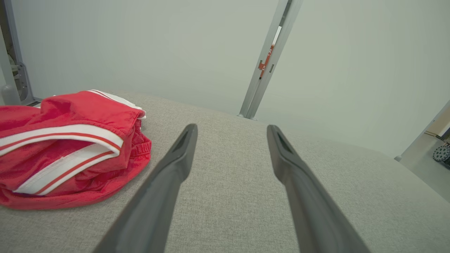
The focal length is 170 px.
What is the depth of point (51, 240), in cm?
15.9
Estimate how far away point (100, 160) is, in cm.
18.6
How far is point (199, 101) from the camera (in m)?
0.80
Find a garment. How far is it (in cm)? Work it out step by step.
Position in the image: (70, 147)
Edges: (64, 94), (80, 206)
Apparent span = √((80 - 64)² + (206 - 94)²) = 113 px
Real span ≈ 12.8 cm
Distance = focal length × real span / apparent span = 170 × 12.8 / 113 = 19.3 cm
